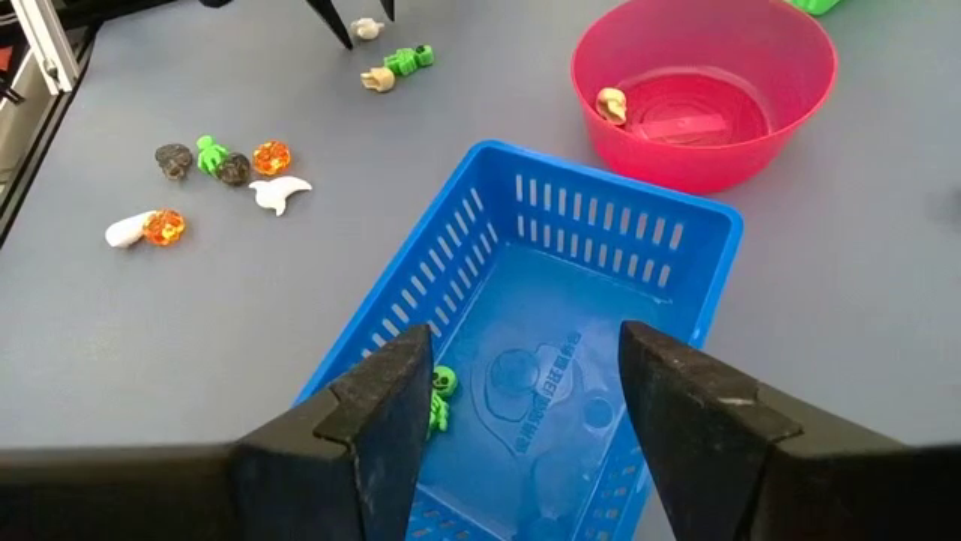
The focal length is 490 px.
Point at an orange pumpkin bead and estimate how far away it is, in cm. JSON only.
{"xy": [272, 155], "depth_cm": 31.4}
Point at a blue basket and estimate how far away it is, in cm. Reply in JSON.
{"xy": [556, 250], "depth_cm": 24.0}
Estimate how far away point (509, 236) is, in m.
0.25
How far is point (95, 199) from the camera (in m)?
0.34
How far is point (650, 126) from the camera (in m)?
0.27
